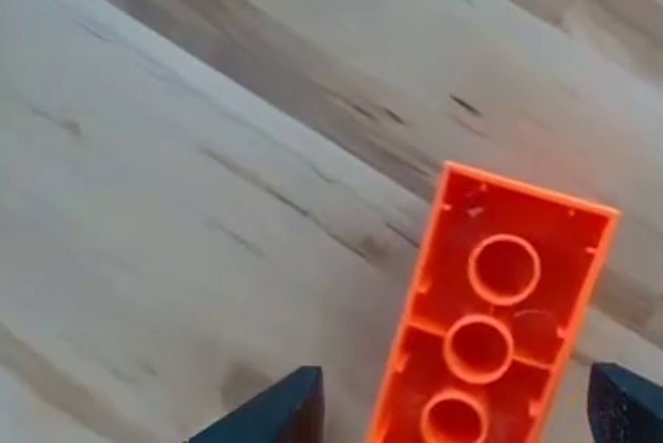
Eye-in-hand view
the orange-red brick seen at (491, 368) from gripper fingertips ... 7 millimeters
